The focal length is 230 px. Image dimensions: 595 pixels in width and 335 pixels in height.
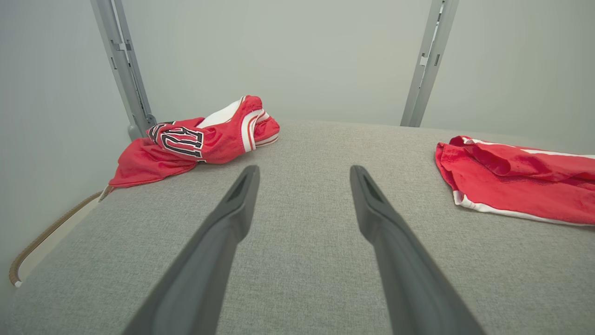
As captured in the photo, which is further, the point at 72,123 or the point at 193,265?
the point at 72,123

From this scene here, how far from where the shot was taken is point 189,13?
27.75 inches

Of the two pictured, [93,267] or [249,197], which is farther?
[93,267]

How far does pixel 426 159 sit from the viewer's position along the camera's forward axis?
376 millimetres

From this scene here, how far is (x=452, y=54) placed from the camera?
27.61 inches

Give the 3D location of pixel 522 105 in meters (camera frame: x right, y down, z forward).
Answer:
(0.778, -0.190, 0.750)

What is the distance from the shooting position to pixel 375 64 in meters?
0.739

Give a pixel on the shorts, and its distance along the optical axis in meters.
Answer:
[520, 185], 0.298 meters

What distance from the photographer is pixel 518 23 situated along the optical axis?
2.085 feet

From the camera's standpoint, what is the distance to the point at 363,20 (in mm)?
681

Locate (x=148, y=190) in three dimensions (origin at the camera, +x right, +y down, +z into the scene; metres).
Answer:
(-0.209, 0.042, 0.315)

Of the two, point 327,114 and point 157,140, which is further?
point 327,114

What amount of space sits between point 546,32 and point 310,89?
2.424ft

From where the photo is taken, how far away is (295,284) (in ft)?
0.691

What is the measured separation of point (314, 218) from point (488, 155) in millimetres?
284

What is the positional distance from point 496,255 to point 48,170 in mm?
822

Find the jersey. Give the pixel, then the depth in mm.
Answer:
[200, 139], 340 mm

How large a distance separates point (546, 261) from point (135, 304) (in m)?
0.410

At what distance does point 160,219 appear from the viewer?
0.872 ft
